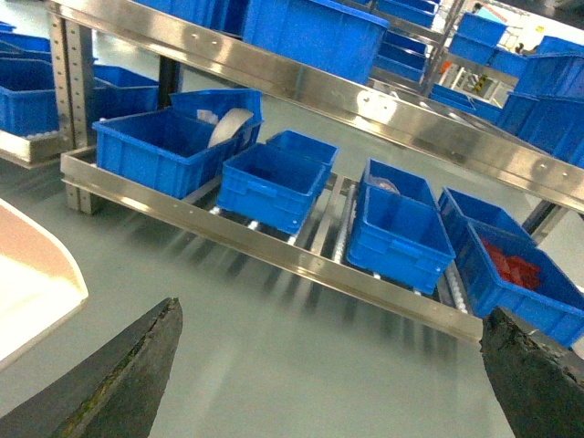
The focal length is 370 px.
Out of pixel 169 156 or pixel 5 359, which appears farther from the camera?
pixel 169 156

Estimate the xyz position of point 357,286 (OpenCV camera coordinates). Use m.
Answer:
(0.201, 0.207, 1.250)

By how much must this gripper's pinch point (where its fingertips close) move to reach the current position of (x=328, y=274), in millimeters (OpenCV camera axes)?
(92, 144, 1155)

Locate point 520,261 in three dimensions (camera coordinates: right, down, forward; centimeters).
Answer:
(90.6, 14.6, 147.8)

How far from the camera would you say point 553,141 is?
3.352ft

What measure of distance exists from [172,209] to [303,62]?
2.177 ft

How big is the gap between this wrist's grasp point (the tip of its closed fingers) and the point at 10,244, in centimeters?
23.3

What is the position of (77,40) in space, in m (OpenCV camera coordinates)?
(-0.718, -0.601, 1.172)

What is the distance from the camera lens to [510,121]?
4.993 ft

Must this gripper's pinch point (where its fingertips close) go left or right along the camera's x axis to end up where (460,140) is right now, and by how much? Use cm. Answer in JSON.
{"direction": "right", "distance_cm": 39.9}

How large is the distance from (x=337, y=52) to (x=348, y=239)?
0.788 m

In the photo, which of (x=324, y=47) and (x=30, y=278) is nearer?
(x=30, y=278)

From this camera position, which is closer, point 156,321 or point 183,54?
point 156,321

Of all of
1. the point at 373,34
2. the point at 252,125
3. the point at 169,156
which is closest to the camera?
the point at 373,34

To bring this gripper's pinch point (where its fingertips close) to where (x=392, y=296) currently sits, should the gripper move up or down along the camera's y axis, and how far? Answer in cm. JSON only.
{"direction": "down", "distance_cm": 21.3}

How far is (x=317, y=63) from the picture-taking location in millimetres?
923

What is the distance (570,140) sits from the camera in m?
0.952

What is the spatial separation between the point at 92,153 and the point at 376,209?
1.145 meters

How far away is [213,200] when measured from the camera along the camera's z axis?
140.4 centimetres

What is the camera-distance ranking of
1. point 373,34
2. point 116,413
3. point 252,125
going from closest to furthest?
1. point 116,413
2. point 373,34
3. point 252,125

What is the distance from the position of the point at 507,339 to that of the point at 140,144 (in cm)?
127.9

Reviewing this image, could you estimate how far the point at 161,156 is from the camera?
120.9 centimetres

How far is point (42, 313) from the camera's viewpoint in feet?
0.701

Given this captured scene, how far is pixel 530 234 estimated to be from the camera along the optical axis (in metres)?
1.747

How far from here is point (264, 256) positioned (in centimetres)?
126.6

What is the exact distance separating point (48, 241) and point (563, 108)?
4.182ft

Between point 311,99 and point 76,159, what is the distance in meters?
0.886
